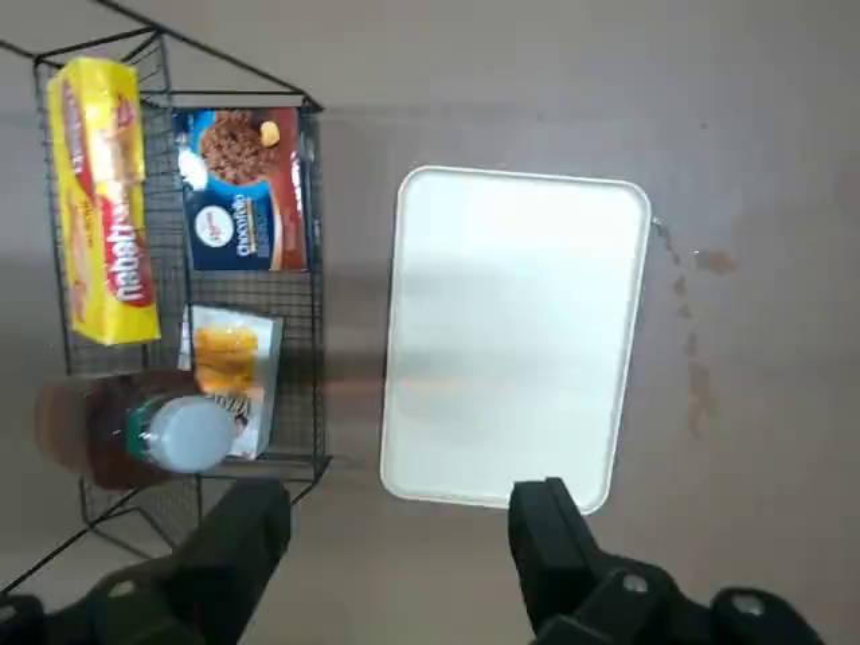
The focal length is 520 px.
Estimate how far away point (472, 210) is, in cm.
56.1
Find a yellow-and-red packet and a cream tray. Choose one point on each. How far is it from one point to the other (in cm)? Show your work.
Yellow-and-red packet: at (104, 202), depth ≈ 35.7 cm
Cream tray: at (511, 337), depth ≈ 58.3 cm
Offset in the image plane ≈ 33.0 cm
Depth offset = 58.3 − 35.7 = 22.6 cm
Distance = √(offset in the image plane² + depth offset²) = √(33.0² + 22.6²) = 40.0 cm
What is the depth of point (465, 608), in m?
0.647
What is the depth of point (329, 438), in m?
0.618
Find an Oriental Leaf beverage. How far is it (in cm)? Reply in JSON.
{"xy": [148, 429], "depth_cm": 27.8}
